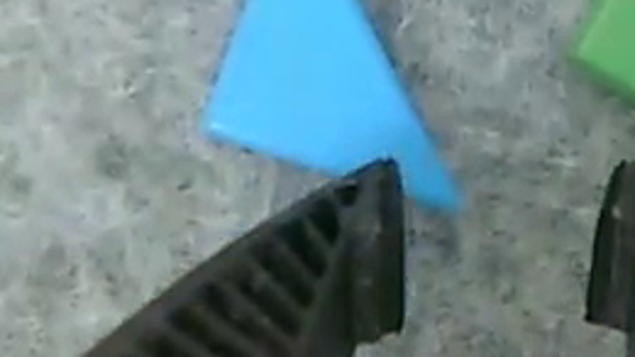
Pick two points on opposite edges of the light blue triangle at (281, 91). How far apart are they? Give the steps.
Actual size ≈ 2.4 cm
Opposite edges: (207, 129), (379, 42)
Size in the image = √((379 − 207)² + (129 − 42)²) = 193 px
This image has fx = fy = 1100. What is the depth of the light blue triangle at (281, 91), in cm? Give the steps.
Depth = focal length × actual size ÷ size in the image = 1100 × 2.4 ÷ 193 = 13.7 cm
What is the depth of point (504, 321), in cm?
15.2
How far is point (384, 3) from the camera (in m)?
0.15
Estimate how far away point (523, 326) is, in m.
0.15
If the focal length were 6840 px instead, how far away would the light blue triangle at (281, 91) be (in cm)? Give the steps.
Depth = focal length × actual size ÷ size in the image = 6840 × 2.4 ÷ 193 = 85.1 cm
